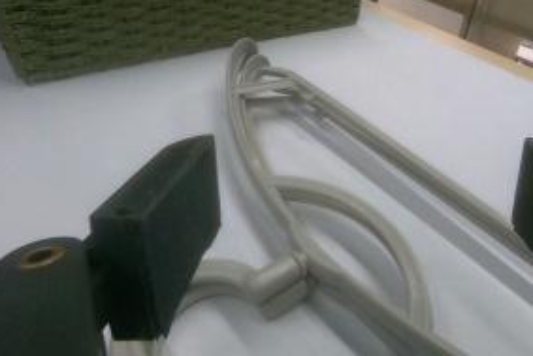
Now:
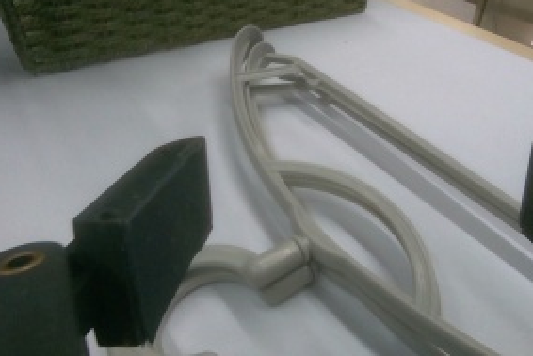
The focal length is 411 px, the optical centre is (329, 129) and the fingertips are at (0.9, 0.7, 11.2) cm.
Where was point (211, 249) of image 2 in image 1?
[211, 264]
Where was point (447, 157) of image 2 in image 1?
[439, 174]
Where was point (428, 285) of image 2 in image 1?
[421, 300]
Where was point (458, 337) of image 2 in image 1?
[449, 351]
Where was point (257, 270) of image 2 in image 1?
[256, 285]
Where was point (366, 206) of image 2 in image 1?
[361, 221]
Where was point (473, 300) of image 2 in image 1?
[464, 315]
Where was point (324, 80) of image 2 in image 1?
[319, 94]
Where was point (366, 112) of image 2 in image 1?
[359, 127]
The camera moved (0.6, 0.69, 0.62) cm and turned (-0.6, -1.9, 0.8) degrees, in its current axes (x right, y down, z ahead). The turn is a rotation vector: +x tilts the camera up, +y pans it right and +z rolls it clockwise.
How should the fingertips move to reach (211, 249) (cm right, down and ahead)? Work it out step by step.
Match in image 1: (211, 264)
Lens distortion: small
With the camera's turn undone = (211, 264) rotated by (0.6, 1.9, -0.8) degrees = (228, 260)
Shift in x = 228 - 211 = 17 px
Pixels from centre = 228 - 329 = -101 px
Depth = (focal length * move right - pixels from centre * move ahead) / shift = (411 * 0.6 - (-101) * 0.62) / 17 = (246.6 - (-62.62)) / 17 = 309.22 / 17 = 18.2 cm
Right of the camera = (x - centre x) * depth / focal length = (211 - 329) * 18.2 / 411 = -5.2 cm
Down from the camera = (y - centre y) * depth / focal length = (249 - 129) * 18.2 / 411 = 5.3 cm
Offset = (right, down, depth) - fingertips = (-5.2, 5.3, 18.2) - (0.9, 0.7, 11.2) = (-6.1, 4.6, 7.0) cm
Between the fingers? no
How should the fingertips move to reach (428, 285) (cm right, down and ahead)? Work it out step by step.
Match in image 1: (421, 300)
Lens distortion: small
With the camera's turn undone = (421, 300) rotated by (0.6, 1.9, -0.8) degrees = (437, 295)
Shift in y = 295 - 285 = 10 px
Pixels from centre = 295 - 129 = 166 px
Depth = (focal length * move down - pixels from centre * move ahead) / shift = (411 * 0.69 - 166 * 0.62) / 10 = (283.59 - 102.92) / 10 = 180.67 / 10 = 18.1 cm
Right of the camera = (x - centre x) * depth / focal length = (428 - 329) * 18.1 / 411 = 4.4 cm
Down from the camera = (y - centre y) * depth / focal length = (285 - 129) * 18.1 / 411 = 6.9 cm
Offset = (right, down, depth) - fingertips = (4.4, 6.9, 18.1) - (0.9, 0.7, 11.2) = (3.5, 6.2, 6.9) cm
Between the fingers? no
